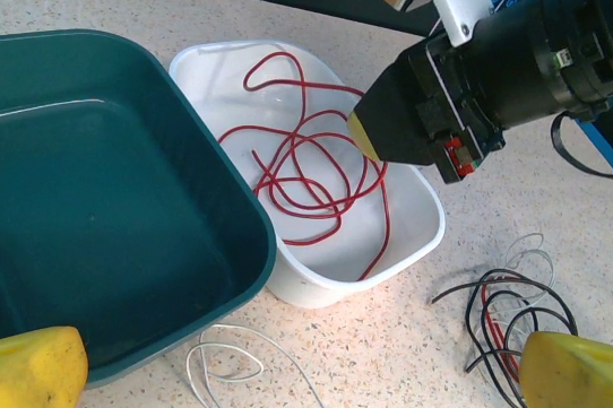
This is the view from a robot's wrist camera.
I need the white bin located at 218,62 at the teal bin located at 93,210. Do I move it left or right in the picture?
(A) right (B) left
Answer: B
Should the teal bin located at 93,210 go down or up in the frame in order to reach the white bin located at 218,62?
(A) down (B) up
Answer: B
